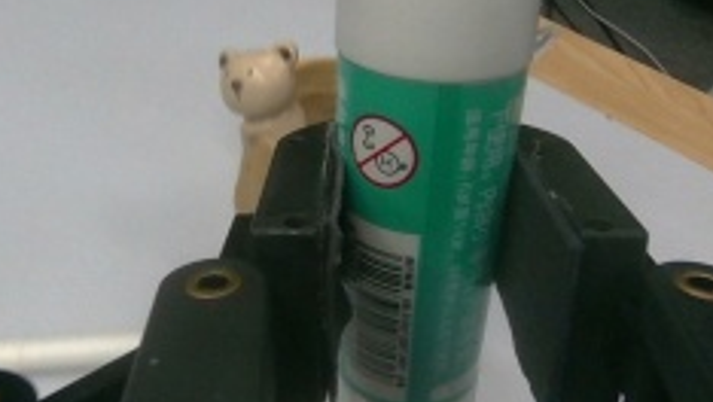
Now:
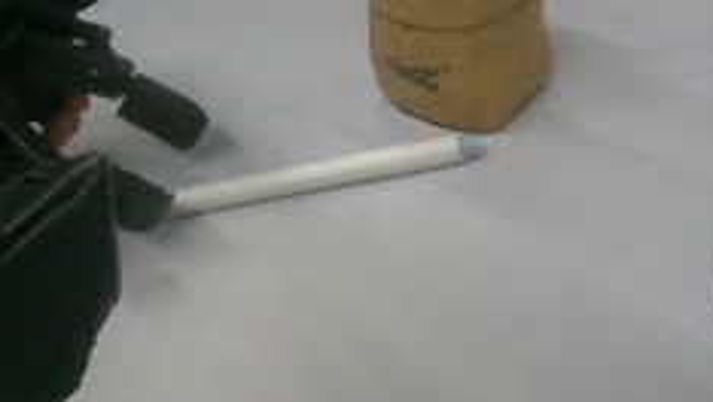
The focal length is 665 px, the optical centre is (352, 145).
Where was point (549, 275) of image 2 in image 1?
out of view
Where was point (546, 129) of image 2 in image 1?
hidden
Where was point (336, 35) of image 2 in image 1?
[192, 127]
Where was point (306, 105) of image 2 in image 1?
[146, 225]
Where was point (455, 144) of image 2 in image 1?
hidden
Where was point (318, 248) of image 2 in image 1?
out of view
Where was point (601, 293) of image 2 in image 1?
out of view
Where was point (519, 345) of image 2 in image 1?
out of view
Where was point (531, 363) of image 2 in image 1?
out of view
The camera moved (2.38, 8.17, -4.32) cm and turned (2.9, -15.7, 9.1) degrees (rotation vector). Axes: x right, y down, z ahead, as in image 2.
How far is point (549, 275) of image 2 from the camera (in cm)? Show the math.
In image 1: out of view, so can't triangulate
Estimated depth ≈ 23.8 cm
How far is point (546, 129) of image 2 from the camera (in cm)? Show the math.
In image 1: hidden, so can't triangulate
Estimated depth ≈ 29.6 cm
